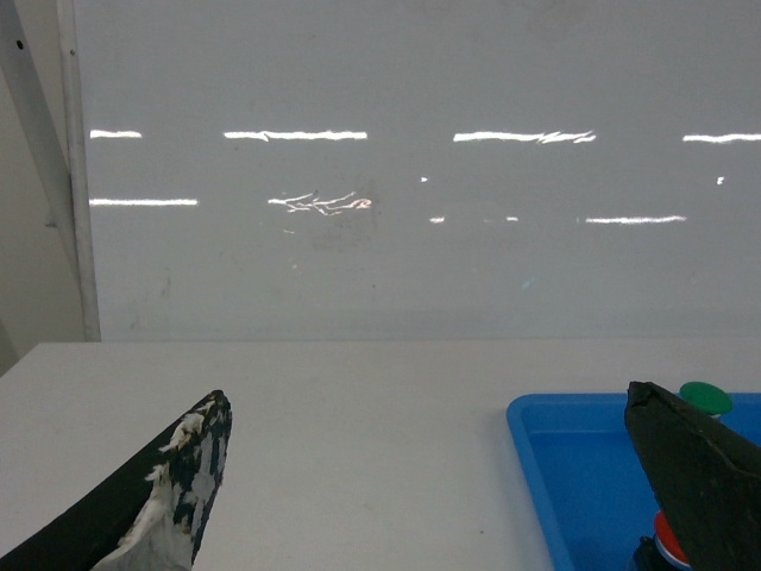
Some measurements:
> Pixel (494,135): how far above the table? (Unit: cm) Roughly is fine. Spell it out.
Twenty-four centimetres
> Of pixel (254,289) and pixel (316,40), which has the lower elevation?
Pixel (254,289)
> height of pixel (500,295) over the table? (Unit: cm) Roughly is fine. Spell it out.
Four centimetres
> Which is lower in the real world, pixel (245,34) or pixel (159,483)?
Pixel (159,483)
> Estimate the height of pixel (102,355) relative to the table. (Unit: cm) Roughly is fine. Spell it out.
Zero centimetres
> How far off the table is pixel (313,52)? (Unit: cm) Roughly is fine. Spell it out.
Thirty-three centimetres
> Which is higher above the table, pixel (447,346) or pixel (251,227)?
Pixel (251,227)
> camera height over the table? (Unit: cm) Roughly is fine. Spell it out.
Thirty-four centimetres
